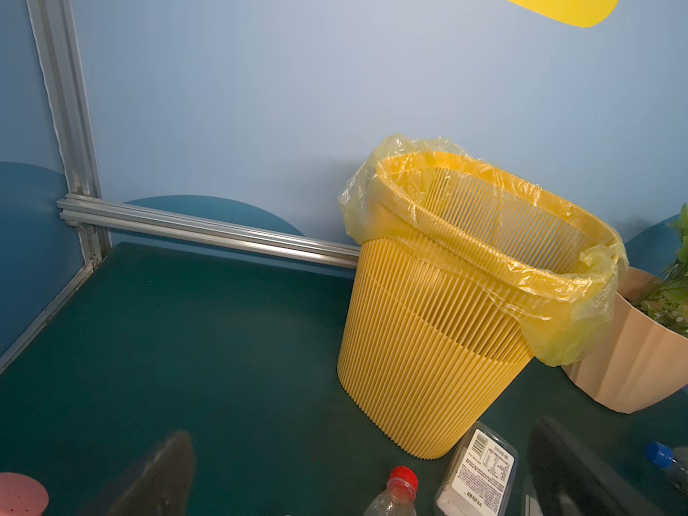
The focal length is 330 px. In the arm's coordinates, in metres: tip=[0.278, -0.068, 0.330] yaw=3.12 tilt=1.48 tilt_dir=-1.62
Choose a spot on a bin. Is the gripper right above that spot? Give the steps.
Bin: at (426, 373)
Where the gripper would land: below the picture
Offset right in the picture: about 0.132 m
Offset up in the picture: about 0.186 m
Picture right, in the arm's axes = (cos(yaw), sin(yaw)) = (cos(3.12), sin(3.12)) = (-1.000, 0.022)
Picture up, in the arm's axes = (-sin(yaw), cos(yaw)) = (-0.022, -1.000)
Move = offset right * picture right + offset up * picture up = 0.132 * (-1.000, 0.022) + 0.186 * (-0.022, -1.000) = (-0.136, -0.183) m
Goal = tip + move = (0.278, -0.068) + (-0.136, -0.183) = (0.142, -0.251) m
Distance to move = sqrt((-0.136)^2 + (-0.183)^2) = 0.228 m
Lined up (within 0.02 m)? 0.228 >= 0.02, so no
